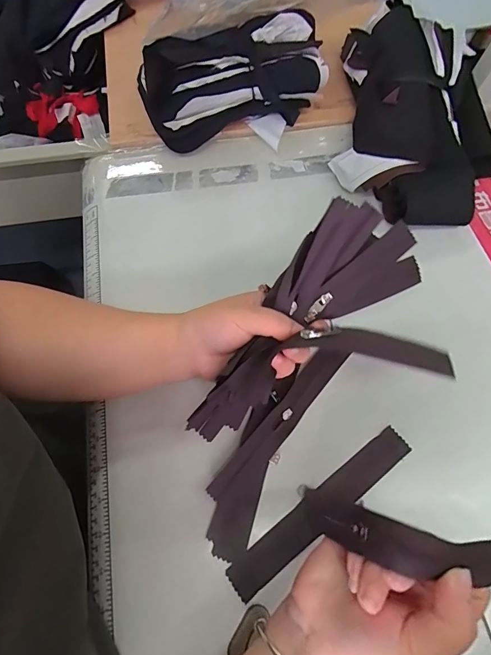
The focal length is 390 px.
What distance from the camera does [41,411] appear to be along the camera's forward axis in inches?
18.19

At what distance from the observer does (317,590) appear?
0.890 feet

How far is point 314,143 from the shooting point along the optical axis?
50.4 cm

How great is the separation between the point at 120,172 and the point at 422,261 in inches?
14.72

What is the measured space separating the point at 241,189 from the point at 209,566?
393 mm

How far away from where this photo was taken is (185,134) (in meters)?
0.460

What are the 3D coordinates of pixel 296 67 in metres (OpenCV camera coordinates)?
(0.063, -0.327, 0.462)

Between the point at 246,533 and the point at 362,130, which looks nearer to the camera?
the point at 246,533

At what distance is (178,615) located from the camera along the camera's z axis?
31.6cm

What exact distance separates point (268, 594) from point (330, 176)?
1.430 feet

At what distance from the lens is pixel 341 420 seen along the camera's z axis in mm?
381

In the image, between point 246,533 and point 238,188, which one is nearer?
point 246,533

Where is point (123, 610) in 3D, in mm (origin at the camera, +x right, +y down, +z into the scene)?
(-96, 215, 312)

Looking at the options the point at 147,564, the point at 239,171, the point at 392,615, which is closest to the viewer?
the point at 392,615

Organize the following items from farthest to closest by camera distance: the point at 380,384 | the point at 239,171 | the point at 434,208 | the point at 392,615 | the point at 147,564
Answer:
1. the point at 239,171
2. the point at 434,208
3. the point at 380,384
4. the point at 147,564
5. the point at 392,615

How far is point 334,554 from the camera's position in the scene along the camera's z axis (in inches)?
11.07

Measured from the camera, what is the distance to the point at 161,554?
330 mm

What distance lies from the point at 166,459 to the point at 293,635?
0.151m

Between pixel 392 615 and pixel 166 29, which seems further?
pixel 166 29

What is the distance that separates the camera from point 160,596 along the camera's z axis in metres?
0.319

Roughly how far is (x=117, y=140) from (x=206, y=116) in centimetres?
12.6

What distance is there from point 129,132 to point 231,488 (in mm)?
442

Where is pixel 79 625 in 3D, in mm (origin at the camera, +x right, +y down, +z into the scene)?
(-102, 178, 243)
